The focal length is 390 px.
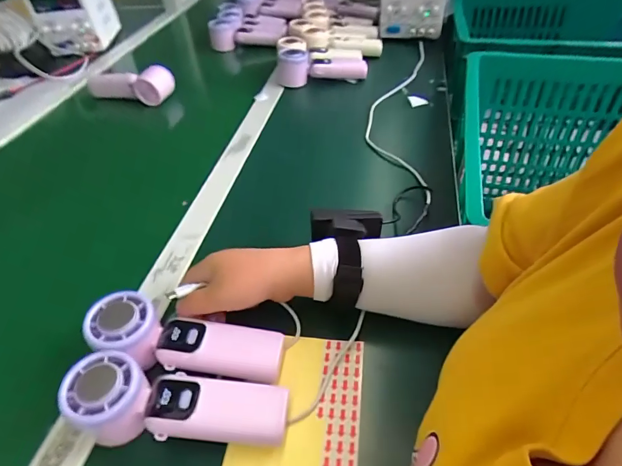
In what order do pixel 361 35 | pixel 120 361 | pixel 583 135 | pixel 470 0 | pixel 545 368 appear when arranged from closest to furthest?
1. pixel 545 368
2. pixel 120 361
3. pixel 583 135
4. pixel 361 35
5. pixel 470 0

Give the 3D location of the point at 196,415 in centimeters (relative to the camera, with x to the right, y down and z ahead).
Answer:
(-8.5, 13.5, 29.1)

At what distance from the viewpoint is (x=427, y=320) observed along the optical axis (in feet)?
1.17

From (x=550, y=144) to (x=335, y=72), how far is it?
43.5 centimetres

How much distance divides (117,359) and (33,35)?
3.179 feet

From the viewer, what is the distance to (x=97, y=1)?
1001mm

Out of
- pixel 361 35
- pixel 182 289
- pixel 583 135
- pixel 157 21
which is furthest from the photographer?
pixel 157 21

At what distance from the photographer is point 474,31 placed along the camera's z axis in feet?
3.37

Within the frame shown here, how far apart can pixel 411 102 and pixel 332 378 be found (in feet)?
1.63

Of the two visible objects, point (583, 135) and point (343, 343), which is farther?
point (583, 135)

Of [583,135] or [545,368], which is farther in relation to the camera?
[583,135]

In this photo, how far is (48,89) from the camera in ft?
2.69

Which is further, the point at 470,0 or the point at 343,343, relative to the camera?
the point at 470,0

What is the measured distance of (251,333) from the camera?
1.135 ft

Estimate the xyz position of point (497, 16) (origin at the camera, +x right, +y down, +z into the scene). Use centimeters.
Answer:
(47.2, -54.8, 99.5)

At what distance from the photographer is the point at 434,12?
0.78 m

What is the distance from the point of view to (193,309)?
352 mm

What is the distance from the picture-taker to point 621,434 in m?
0.17

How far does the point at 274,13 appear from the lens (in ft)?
3.39

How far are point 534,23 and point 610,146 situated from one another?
3.113 feet

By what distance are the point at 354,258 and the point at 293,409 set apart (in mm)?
211

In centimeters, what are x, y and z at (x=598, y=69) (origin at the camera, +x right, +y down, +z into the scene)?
(46.4, -26.4, 63.5)

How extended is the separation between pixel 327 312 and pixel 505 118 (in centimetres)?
58.6
